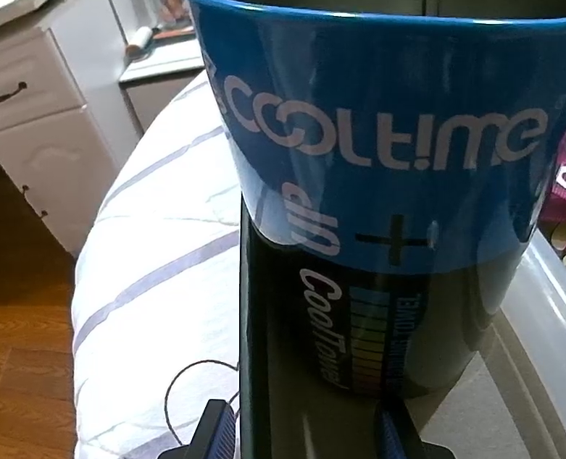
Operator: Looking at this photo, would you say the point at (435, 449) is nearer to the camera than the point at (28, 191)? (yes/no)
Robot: Yes.
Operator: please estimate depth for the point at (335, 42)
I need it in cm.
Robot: 4.6 cm.
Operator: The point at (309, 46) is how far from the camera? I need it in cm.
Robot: 4.8 cm.
